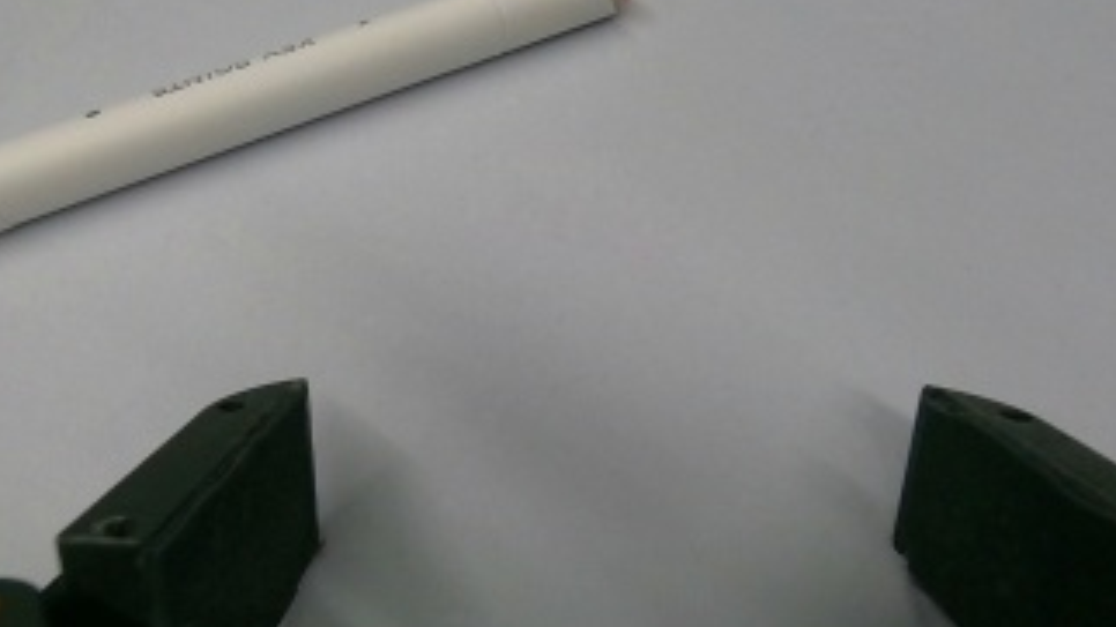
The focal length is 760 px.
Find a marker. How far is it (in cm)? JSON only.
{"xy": [216, 98], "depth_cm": 12.7}
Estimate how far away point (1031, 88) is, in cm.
14.3
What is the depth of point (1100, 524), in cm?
6.1
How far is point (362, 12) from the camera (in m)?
0.153
